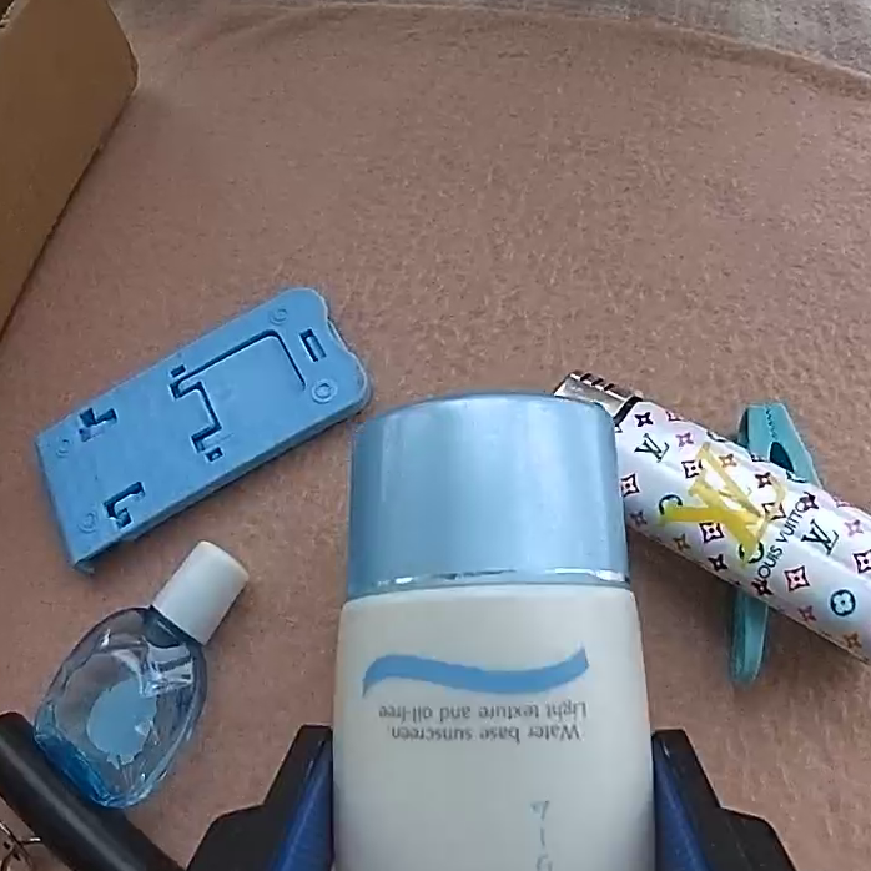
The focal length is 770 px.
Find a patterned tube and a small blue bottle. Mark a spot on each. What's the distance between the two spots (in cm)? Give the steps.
Patterned tube: at (788, 532), depth ≈ 12.7 cm
Small blue bottle: at (139, 691), depth ≈ 13.6 cm
Gap across the image ≈ 12.3 cm
Depth gap = 13.6 - 12.7 = 0.9 cm
Total distance = √(gap across the image² + depth gap²) = √(12.3² + 0.9²) = 12.3 cm
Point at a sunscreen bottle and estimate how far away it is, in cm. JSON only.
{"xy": [491, 746], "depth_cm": 9.8}
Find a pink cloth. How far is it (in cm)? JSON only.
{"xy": [859, 285], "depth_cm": 16.9}
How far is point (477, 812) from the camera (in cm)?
9.6
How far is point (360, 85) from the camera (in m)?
0.197
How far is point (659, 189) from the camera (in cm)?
17.9
